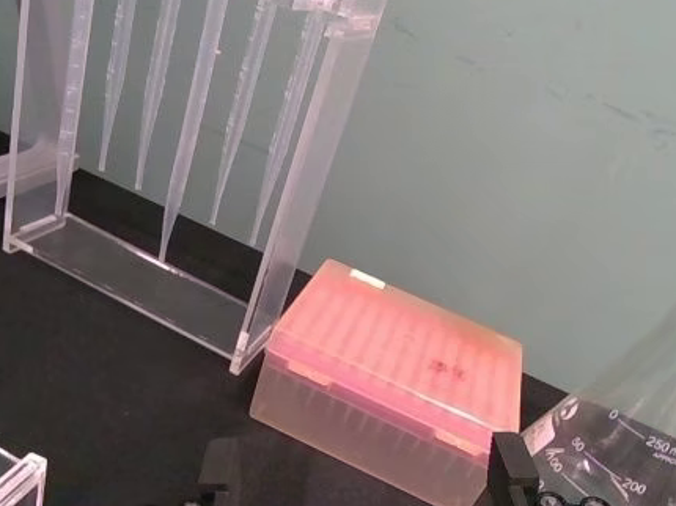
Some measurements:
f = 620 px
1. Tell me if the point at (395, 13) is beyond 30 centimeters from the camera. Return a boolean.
true
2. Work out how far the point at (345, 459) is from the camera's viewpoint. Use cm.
approximately 29.2 centimeters
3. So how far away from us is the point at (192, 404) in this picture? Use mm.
approximately 297 millimeters
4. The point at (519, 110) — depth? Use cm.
approximately 61.6 centimeters
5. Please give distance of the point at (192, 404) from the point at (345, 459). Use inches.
approximately 3.1 inches
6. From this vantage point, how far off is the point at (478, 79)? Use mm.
approximately 617 millimeters
